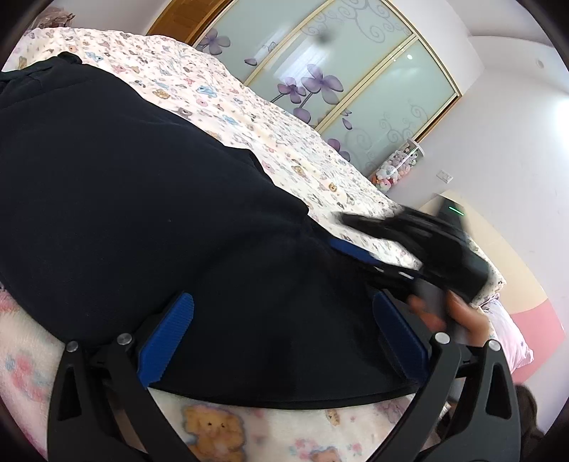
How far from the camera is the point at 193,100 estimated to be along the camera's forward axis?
33.7 cm

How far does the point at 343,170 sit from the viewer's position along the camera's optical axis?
1092 millimetres

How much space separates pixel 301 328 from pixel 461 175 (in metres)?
2.088

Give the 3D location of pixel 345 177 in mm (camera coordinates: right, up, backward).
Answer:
(295, 266, -1012)

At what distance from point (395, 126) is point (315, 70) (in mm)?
1069

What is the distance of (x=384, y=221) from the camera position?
219 mm

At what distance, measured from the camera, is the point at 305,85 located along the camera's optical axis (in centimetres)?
178.8

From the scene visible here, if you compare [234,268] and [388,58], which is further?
[388,58]

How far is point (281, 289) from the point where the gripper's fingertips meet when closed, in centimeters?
3.5

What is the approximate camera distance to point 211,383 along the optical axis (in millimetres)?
86

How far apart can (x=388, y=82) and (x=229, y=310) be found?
2538 millimetres

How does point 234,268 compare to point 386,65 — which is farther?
point 386,65

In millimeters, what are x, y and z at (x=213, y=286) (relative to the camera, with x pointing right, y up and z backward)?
(-43, -33, -125)

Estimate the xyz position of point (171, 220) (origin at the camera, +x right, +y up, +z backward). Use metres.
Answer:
(-0.069, 0.007, -0.121)

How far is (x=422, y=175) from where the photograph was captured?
1831 millimetres

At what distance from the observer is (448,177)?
5.043ft

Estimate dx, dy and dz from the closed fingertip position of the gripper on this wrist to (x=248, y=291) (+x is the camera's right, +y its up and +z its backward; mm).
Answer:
(-24, -5, -12)

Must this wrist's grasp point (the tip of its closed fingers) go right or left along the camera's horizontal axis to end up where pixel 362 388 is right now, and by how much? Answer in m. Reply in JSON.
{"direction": "right", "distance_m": 0.063}

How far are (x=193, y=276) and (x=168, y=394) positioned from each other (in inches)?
2.73

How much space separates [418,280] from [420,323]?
7.35 inches

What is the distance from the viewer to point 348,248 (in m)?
0.268

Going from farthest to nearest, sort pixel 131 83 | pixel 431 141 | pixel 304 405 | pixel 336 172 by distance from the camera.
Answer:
pixel 431 141 > pixel 336 172 > pixel 131 83 > pixel 304 405

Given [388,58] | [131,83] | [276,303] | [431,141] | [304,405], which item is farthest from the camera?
[431,141]

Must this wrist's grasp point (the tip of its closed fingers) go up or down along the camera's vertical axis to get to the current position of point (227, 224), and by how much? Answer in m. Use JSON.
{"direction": "up", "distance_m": 0.040}

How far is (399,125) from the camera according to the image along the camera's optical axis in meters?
1.991

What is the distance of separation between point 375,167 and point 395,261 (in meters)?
2.083

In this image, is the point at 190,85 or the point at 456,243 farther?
the point at 190,85
